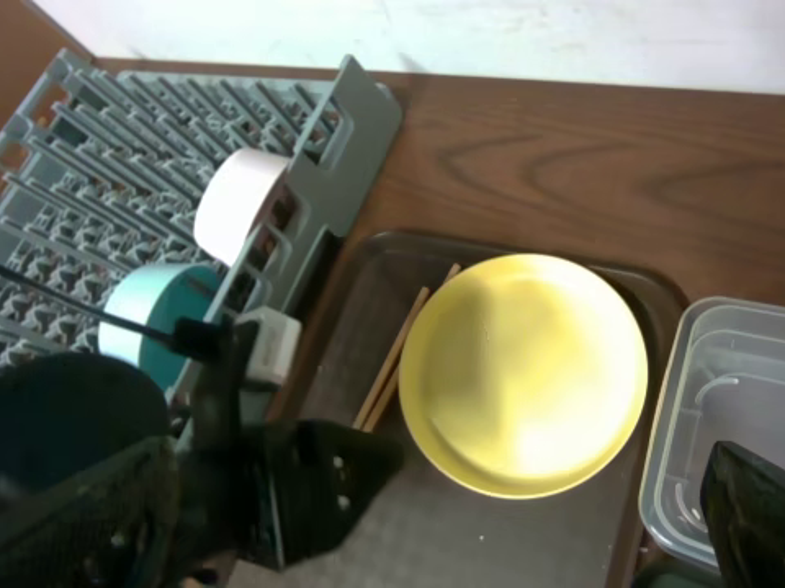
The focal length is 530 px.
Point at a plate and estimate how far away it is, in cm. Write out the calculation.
Pixel: (524, 374)
Edge pixels: (399, 376), (646, 376)
Span in the image = 646 - 399 = 247 px
Actual span ≈ 18.5 cm
Distance from the camera = focal length × actual span / span in the image = 530 × 18.5 / 247 = 39.7 cm
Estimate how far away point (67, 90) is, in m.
0.705
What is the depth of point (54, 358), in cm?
18.8
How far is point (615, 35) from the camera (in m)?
0.444
